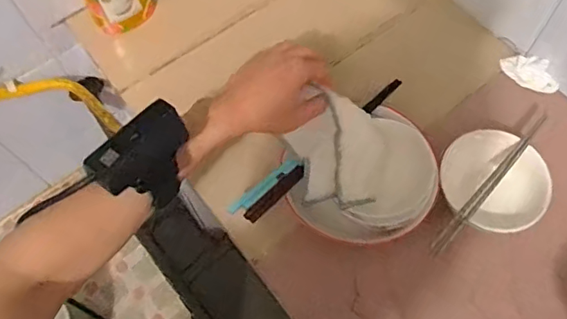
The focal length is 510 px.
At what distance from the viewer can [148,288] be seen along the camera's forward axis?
0.945m

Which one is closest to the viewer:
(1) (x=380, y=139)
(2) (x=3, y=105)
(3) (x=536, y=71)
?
(1) (x=380, y=139)

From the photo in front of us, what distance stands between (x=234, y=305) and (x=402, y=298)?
0.840 metres

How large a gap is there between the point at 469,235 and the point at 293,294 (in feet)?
0.708

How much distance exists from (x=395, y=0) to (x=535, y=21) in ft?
0.680

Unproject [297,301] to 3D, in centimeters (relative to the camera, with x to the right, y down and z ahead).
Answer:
(1.7, 16.5, 59.2)

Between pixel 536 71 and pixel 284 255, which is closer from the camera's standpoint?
pixel 284 255

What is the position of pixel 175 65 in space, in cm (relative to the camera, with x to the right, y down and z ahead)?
(-15.1, -13.2, 73.6)

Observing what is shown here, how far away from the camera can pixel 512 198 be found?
0.556 metres

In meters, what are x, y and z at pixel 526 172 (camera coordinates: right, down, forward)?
(0.275, 0.015, 0.564)

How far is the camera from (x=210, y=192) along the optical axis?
64.4 centimetres

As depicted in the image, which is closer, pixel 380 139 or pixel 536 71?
pixel 380 139

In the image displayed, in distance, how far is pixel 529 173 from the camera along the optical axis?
0.563m

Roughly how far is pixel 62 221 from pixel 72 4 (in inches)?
19.90

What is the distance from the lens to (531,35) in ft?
2.179

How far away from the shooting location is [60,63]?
32.17 inches

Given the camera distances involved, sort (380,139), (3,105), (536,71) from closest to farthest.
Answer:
(380,139)
(536,71)
(3,105)

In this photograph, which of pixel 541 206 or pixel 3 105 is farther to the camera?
pixel 3 105

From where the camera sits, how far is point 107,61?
794 millimetres

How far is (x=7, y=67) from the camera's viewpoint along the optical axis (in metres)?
0.745

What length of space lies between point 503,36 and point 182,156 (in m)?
0.509

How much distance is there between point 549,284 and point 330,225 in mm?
255

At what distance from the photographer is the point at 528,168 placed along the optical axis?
1.852 feet
